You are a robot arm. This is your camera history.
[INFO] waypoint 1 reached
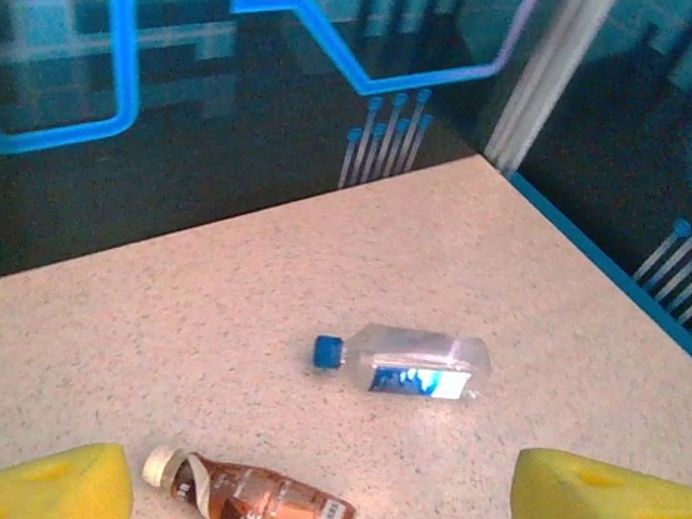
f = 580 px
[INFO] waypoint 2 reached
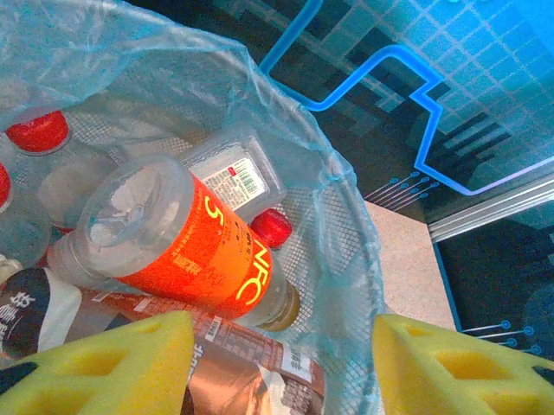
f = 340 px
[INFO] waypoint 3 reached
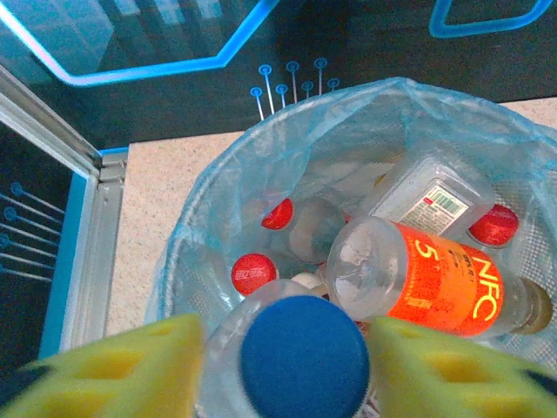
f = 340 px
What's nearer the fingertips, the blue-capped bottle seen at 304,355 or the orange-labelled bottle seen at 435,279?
The blue-capped bottle is nearest.
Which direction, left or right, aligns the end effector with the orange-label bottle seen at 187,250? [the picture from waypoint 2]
Going by the photo, left.
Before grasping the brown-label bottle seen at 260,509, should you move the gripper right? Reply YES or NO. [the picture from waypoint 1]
NO
